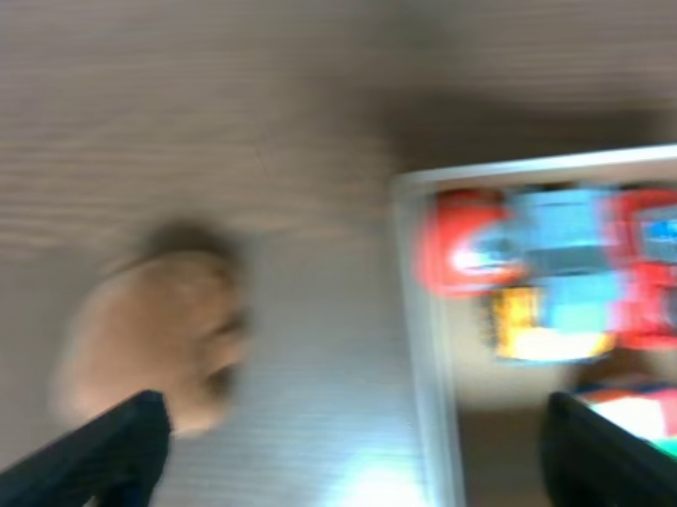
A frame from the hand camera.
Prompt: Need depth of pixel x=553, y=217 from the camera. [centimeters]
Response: 24.5 cm.

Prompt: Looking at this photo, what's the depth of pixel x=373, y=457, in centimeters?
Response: 30.7 cm.

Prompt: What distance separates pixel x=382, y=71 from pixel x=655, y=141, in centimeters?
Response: 19.8 cm.

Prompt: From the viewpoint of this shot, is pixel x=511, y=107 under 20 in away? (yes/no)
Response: Yes.

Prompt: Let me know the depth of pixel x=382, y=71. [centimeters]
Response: 32.9 cm.

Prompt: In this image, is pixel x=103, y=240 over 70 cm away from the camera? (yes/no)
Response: No.

